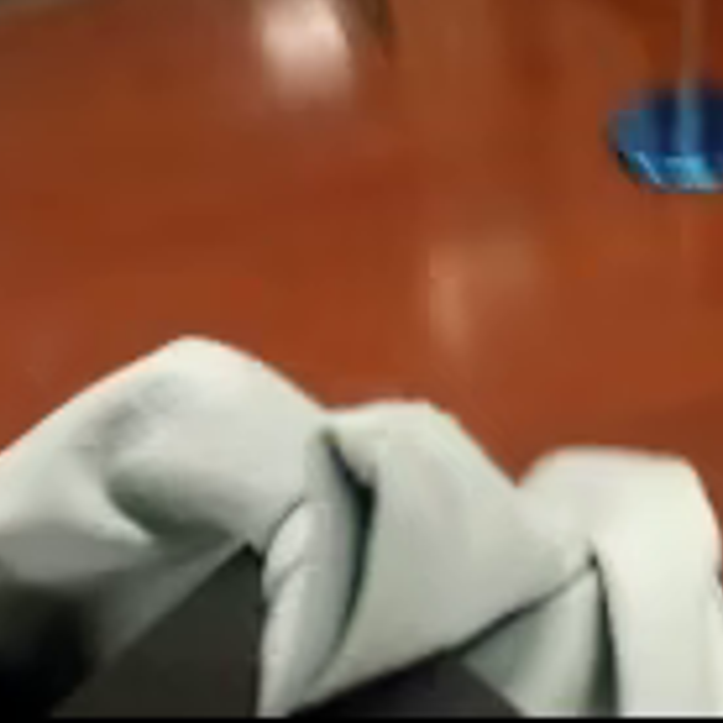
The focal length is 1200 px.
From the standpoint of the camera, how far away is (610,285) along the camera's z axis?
81.1 centimetres

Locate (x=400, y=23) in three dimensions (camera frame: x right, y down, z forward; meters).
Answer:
(0.034, -0.299, 1.062)

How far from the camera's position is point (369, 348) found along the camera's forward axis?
2.613ft

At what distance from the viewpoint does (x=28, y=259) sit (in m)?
0.902

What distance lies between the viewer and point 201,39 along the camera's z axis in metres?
1.089

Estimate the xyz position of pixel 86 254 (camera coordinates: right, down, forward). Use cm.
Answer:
(-20.9, -8.2, 89.8)

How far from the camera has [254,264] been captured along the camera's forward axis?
86.8 cm

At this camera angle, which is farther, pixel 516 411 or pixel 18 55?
pixel 18 55

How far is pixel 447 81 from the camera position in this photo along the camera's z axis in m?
0.995

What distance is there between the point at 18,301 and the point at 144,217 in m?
0.120

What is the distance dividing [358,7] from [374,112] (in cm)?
16.3

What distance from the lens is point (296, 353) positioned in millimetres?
801

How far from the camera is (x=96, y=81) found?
41.82 inches

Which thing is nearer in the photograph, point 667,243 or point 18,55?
point 667,243

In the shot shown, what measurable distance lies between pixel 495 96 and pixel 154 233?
295 mm

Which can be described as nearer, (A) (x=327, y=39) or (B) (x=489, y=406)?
(B) (x=489, y=406)

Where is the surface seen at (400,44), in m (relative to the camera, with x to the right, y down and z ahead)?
(0.034, -0.275, 1.042)

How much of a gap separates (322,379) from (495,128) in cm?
28.4

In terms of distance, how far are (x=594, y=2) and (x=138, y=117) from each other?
1.324ft

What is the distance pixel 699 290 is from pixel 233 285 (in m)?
0.316

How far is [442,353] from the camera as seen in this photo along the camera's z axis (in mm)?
785
